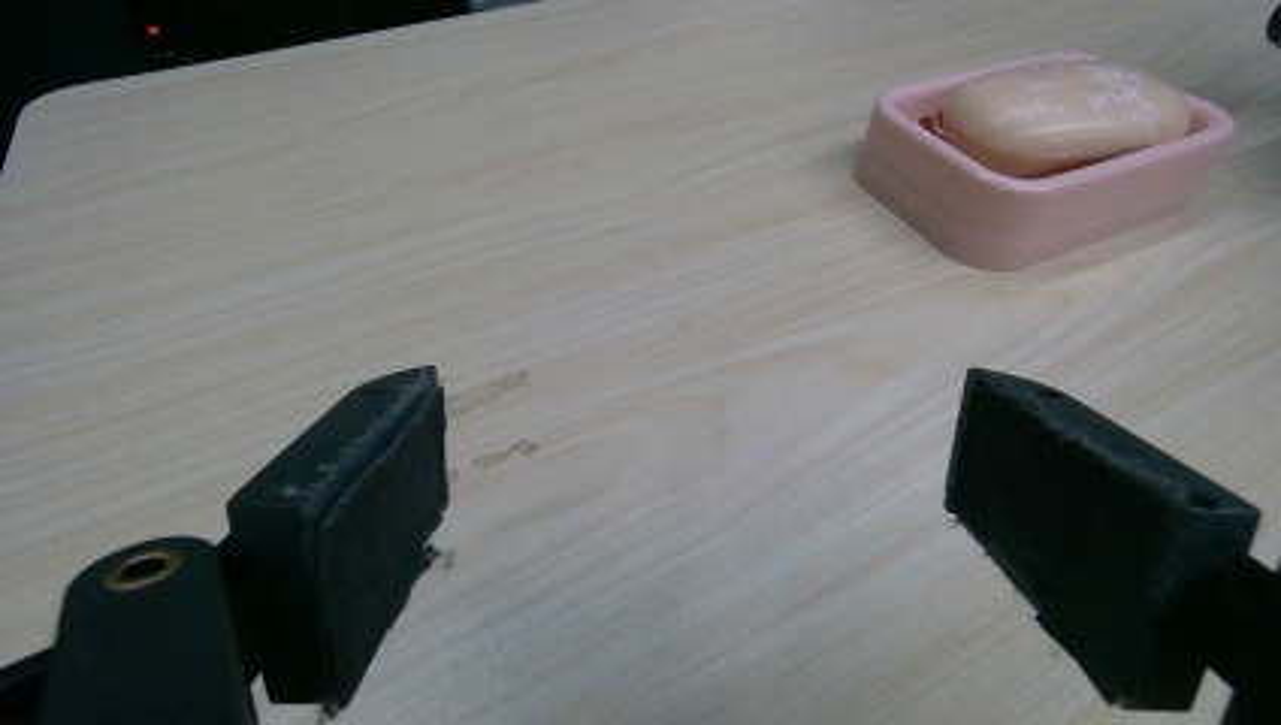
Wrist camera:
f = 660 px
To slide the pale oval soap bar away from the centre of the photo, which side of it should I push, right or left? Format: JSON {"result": "left"}
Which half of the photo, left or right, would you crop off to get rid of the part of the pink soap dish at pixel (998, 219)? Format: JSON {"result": "right"}
